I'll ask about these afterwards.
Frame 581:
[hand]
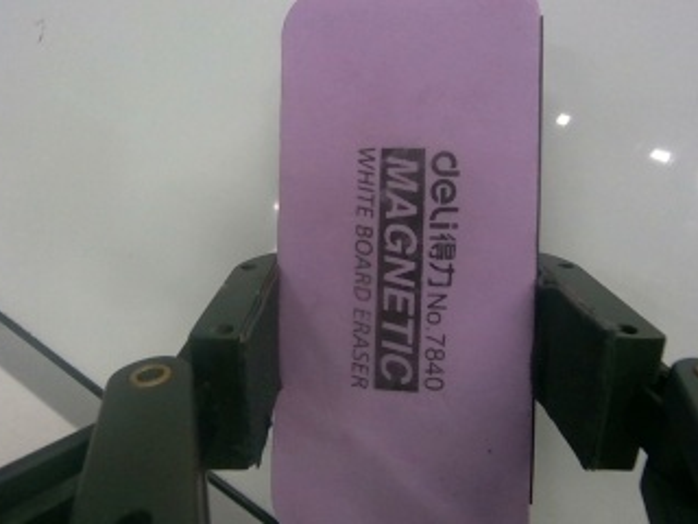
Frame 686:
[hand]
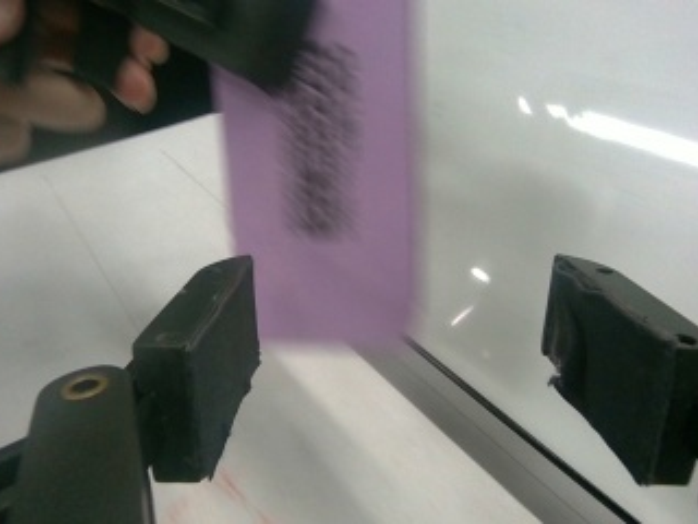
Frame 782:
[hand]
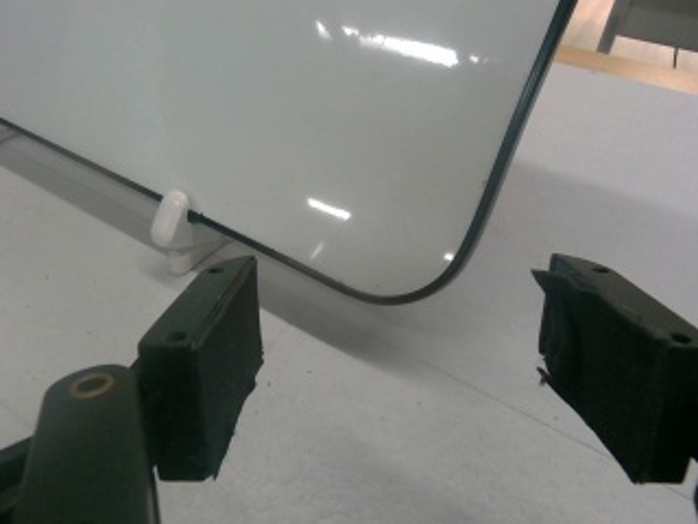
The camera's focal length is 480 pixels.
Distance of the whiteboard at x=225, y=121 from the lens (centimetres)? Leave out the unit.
18.4
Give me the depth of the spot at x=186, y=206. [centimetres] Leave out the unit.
18.8
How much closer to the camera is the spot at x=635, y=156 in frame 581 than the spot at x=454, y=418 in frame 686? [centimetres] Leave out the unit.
9.9
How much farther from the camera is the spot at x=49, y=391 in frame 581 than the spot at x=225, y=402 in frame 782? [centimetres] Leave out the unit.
9.7
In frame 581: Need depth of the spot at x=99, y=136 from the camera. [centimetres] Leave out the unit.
15.4
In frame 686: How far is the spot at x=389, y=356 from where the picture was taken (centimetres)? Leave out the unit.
23.1
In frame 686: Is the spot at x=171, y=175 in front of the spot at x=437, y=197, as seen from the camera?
no
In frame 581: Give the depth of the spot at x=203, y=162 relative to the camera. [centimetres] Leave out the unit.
14.0
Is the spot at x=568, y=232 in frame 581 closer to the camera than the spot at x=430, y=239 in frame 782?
yes
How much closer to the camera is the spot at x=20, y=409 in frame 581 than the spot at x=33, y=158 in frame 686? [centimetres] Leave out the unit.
26.0
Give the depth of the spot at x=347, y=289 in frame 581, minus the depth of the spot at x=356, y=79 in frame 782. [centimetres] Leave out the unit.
-7.8
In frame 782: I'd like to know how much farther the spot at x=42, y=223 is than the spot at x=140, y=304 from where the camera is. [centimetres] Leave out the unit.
3.4
